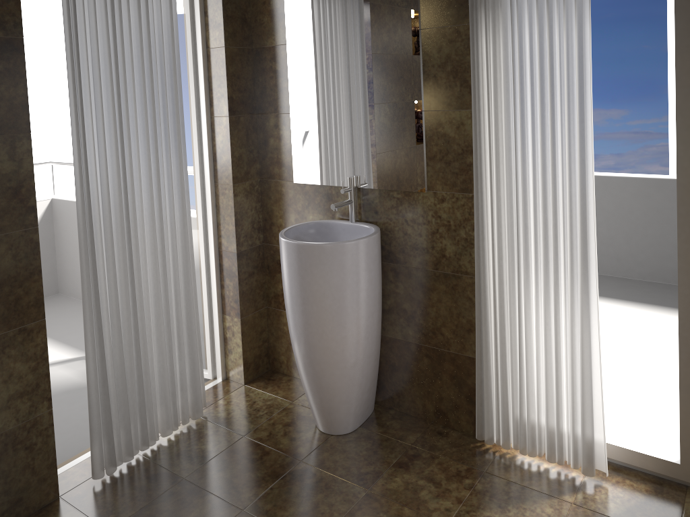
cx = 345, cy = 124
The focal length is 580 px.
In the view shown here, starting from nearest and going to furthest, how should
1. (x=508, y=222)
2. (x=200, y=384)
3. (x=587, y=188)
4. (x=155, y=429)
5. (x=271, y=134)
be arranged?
(x=587, y=188)
(x=508, y=222)
(x=155, y=429)
(x=200, y=384)
(x=271, y=134)

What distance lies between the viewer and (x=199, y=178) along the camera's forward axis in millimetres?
3096

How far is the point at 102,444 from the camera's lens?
2.35 metres

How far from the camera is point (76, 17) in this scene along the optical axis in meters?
2.28

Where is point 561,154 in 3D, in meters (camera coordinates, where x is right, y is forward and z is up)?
(0.82, 2.21, -0.11)

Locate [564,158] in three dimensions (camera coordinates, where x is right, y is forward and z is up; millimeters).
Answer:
(834, 2216, -129)

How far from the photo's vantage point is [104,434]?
7.74ft

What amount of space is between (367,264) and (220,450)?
103 cm

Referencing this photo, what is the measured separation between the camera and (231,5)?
9.90ft

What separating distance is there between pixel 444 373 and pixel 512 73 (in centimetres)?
137

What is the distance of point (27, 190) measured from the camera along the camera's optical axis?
2.18m

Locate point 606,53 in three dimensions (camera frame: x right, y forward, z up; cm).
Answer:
(732, 1629, 199)

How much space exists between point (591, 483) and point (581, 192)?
112cm

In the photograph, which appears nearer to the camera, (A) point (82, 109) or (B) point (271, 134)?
(A) point (82, 109)

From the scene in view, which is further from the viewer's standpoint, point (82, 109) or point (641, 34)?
point (641, 34)

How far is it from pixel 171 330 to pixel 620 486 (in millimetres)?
1937

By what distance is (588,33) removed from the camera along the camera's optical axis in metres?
2.14

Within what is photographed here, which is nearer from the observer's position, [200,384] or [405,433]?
[405,433]

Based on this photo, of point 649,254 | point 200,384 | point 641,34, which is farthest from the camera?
point 641,34

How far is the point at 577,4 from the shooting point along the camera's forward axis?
2.13 m

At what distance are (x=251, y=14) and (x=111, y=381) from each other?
6.11ft

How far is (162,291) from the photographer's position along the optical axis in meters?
2.62

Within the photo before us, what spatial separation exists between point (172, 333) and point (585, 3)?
225 cm
